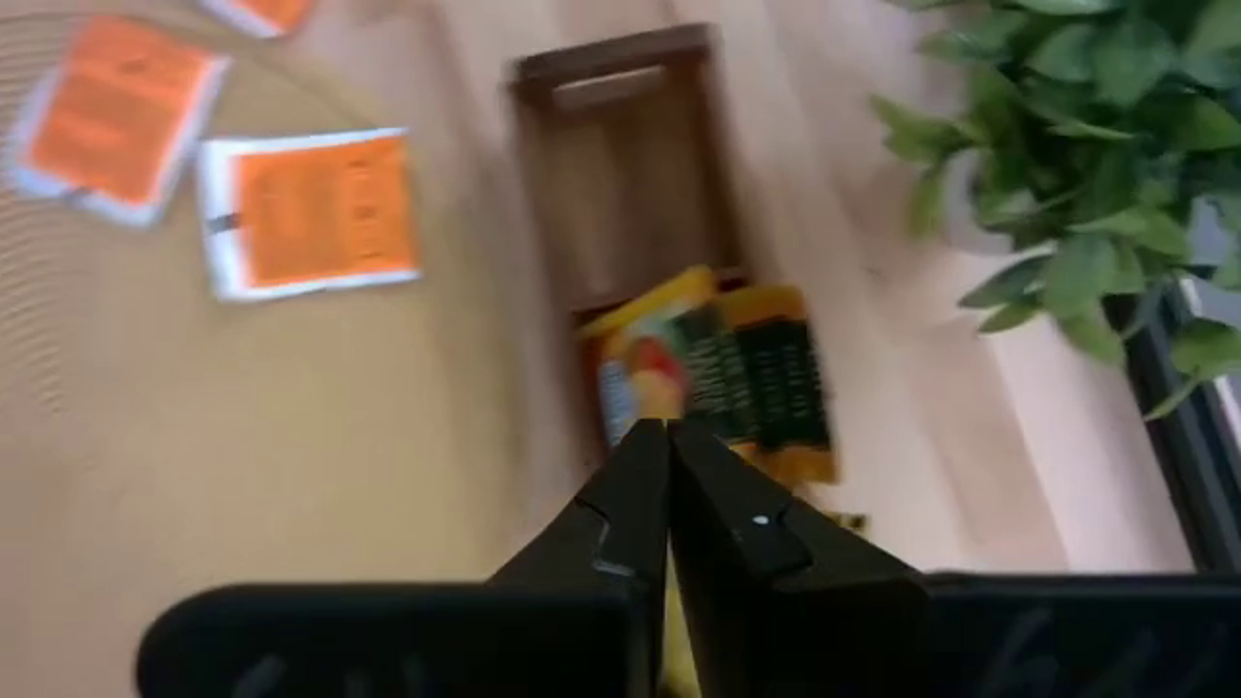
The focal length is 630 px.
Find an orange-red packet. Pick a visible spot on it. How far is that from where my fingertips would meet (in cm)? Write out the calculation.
Where the fingertips would meet: at (677, 451), depth: about 10.9 cm
Orange-red packet: at (307, 212), depth: about 25.9 cm
Forward = object depth - fingertip depth = 25.9 - 10.9 = 15.0 cm
Right of the fingertips: about -13.9 cm
Down from the fingertips: about -7.3 cm
Straight-line distance = sqrt(forward^2 + right^2 + down^2) = sqrt(15.0^2 + (-13.9)^2 + (-7.3)^2) = 21.7 cm
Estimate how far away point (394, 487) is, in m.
0.265
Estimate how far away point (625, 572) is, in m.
0.059
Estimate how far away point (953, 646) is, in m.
0.035
